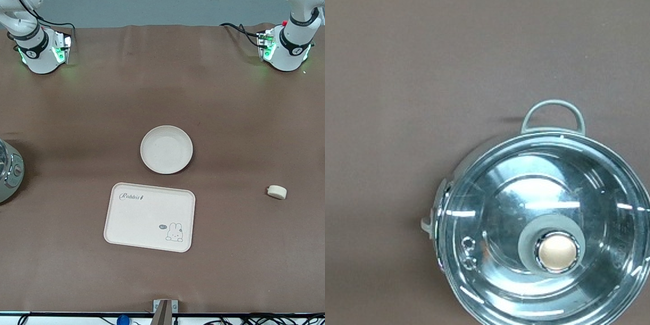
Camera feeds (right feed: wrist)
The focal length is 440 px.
Depth estimate for the point at (544, 220), please. [mm]
453 mm.
Which sits closer to the camera, the point at (464, 68) or the point at (485, 316), in this frame?
The point at (485, 316).
How far does the point at (346, 26) lie from the point of view of this shot, in mm?
592 mm.
From where this photo was taken, how far away is the point at (407, 239), in mm?
603 mm.
Looking at this photo, what's the depth of the point at (390, 299), in mm?
604 mm.
